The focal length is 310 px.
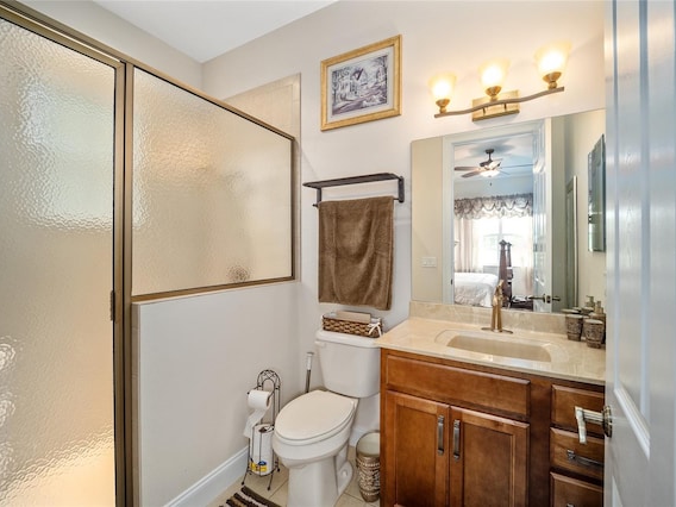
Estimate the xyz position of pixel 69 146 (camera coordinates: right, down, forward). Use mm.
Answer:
(-989, -392, 1152)

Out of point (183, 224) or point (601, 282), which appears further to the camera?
point (183, 224)

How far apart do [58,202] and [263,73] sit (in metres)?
1.80

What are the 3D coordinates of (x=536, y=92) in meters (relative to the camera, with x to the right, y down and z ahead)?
(0.98, -0.80, 1.53)

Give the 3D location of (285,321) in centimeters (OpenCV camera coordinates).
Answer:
(-36, 46, 209)

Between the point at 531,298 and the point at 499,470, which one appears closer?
the point at 499,470

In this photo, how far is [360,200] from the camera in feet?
6.22

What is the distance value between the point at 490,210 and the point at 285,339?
1483 mm

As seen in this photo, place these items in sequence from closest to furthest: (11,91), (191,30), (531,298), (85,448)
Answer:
(11,91), (85,448), (531,298), (191,30)

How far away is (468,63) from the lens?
1684 millimetres

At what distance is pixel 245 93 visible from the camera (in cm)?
249

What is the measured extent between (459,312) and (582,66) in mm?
1306

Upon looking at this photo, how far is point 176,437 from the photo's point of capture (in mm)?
1432

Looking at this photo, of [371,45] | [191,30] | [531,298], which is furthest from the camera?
[191,30]

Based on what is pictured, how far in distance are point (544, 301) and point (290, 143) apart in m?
1.84

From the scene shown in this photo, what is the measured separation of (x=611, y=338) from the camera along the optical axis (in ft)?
2.25

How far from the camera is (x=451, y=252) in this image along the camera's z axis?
5.71 ft

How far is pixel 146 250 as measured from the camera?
55.2 inches

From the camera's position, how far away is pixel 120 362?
1.28 m

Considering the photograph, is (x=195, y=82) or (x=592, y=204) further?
(x=195, y=82)

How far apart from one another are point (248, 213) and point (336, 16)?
1457 millimetres

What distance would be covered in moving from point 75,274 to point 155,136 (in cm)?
69

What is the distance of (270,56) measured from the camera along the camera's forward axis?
7.74 feet
